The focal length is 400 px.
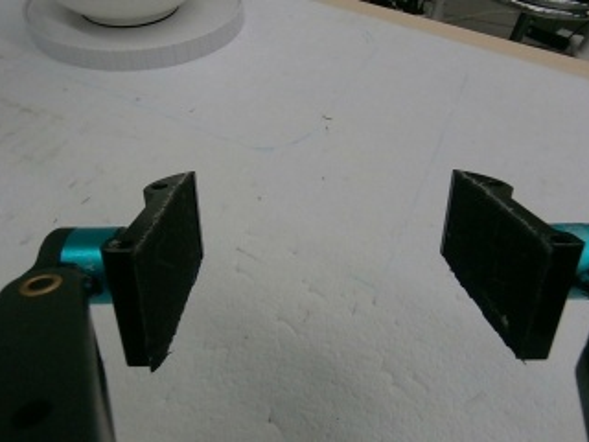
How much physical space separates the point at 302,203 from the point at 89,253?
0.431 ft

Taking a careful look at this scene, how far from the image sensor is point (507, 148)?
24.1cm

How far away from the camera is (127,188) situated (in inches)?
8.00

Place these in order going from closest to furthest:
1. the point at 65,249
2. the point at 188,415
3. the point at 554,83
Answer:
the point at 65,249 → the point at 188,415 → the point at 554,83

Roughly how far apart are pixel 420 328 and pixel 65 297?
136 millimetres

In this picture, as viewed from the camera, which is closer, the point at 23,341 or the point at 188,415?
the point at 23,341

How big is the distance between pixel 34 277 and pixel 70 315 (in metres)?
0.017

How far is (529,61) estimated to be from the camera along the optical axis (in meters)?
0.316

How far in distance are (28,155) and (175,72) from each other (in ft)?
0.360

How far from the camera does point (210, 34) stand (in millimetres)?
288

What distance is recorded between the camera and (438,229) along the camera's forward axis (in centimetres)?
19.8

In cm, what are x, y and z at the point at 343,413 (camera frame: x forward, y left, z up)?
(14.1, -1.7, -6.8)

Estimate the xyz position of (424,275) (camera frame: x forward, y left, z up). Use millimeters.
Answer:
(181, -58, -24)

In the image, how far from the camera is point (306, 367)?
0.151 meters

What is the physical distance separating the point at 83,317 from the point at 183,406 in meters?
0.091

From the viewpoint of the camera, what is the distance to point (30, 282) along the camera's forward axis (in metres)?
0.071

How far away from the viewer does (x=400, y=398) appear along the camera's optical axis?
14.5 centimetres

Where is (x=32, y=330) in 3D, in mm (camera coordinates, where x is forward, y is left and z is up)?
(60, 40, -17)

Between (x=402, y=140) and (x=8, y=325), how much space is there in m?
0.219

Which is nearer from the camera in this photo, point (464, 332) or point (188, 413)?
point (188, 413)

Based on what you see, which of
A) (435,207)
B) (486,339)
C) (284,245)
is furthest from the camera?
(435,207)

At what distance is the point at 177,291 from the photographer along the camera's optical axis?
94 millimetres
